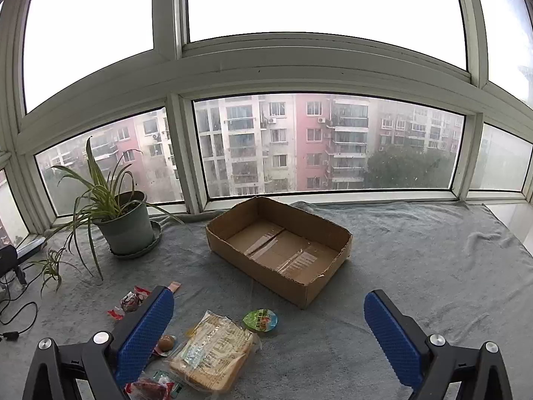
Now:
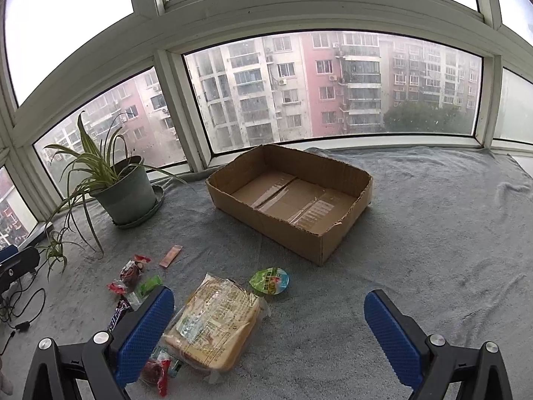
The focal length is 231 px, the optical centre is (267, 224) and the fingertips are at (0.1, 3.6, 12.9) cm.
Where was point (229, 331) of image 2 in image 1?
[228, 360]
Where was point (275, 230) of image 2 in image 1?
[265, 277]
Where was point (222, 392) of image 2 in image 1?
out of view
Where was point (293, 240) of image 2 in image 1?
[281, 286]
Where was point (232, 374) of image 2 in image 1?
[228, 396]
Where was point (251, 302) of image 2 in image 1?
[247, 336]
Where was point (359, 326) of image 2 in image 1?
[336, 359]
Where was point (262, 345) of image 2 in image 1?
[254, 373]
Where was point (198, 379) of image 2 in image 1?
out of view
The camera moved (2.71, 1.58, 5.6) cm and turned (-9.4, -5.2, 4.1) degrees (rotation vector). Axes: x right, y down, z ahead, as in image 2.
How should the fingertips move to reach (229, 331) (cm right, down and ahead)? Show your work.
In image 1: (228, 360)
Lens distortion: large, but it mostly cancels out here
Without the rotation = (228, 360) rotated by (9.4, 5.2, -4.1) degrees = (259, 314)
Parallax in x = 259 − 229 = 30 px
Pixels from centre = 259 − 267 = -8 px
Depth = (focal length × move right − pixels from centre × move ahead) / parallax = (231 × 2.71 − (-8) × 5.6) / 30 = (626.01 − (-44.8)) / 30 = 670.81 / 30 = 22.4 cm
Right of the camera ≈ -4.0 cm
Down from the camera ≈ 11.4 cm
Offset = (right, down, depth) − fingertips = (-4.0, 11.4, 22.4) − (0.1, 3.6, 12.9) = (-4.1, 7.8, 9.5) cm
Between the fingers? no
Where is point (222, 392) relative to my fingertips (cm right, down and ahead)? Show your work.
In image 1: out of view, so can't triangulate
Estimated depth ≈ 20.5 cm
Right of the camera ≈ -5.0 cm
Down from the camera ≈ 18.9 cm
Offset = (right, down, depth) − fingertips = (-5.0, 18.9, 20.5) − (0.1, 3.6, 12.9) = (-5.1, 15.3, 7.6) cm
Between the fingers? no
